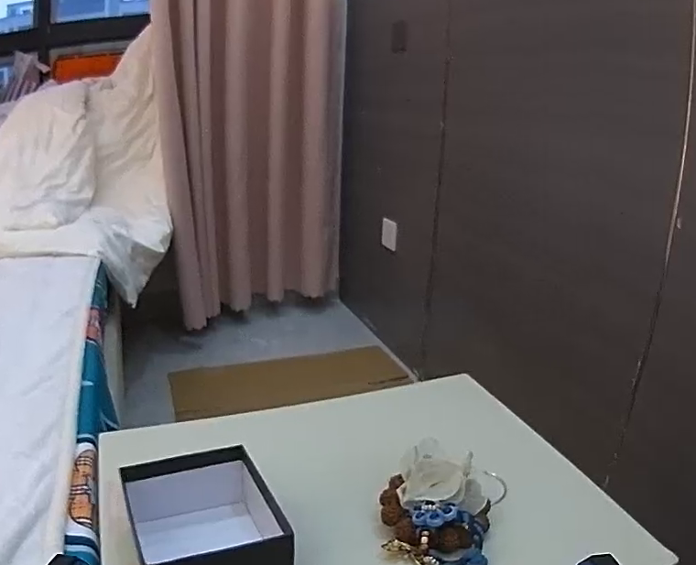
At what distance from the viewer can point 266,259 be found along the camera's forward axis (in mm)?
2002

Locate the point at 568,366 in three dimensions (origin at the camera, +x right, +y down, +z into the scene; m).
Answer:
(0.425, 0.149, 1.021)

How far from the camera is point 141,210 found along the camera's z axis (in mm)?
1655

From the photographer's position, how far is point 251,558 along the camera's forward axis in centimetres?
33.0

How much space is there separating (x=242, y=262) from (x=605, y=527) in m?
1.639

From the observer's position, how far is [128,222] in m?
1.603

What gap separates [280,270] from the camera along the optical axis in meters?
2.030

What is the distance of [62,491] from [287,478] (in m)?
0.213

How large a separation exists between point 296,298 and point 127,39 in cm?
163.5

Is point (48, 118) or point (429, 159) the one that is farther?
point (48, 118)

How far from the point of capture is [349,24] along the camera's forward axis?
190.5cm

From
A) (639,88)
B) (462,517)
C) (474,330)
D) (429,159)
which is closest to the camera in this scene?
(462,517)

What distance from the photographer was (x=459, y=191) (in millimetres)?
1363

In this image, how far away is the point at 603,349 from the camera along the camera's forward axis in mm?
931

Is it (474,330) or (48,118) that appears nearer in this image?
(474,330)

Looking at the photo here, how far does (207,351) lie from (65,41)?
1.870 m

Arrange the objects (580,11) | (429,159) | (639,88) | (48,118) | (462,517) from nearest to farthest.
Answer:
1. (462,517)
2. (639,88)
3. (580,11)
4. (429,159)
5. (48,118)

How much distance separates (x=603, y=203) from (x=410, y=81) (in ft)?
2.662

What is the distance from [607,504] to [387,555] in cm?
21.9

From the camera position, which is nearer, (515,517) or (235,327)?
(515,517)

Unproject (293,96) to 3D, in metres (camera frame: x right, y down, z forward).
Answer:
(-0.179, -0.644, 1.859)

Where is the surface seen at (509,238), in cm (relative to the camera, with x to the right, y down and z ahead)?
(34.7, -10.3, 118.7)

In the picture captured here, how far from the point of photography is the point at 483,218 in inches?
50.31
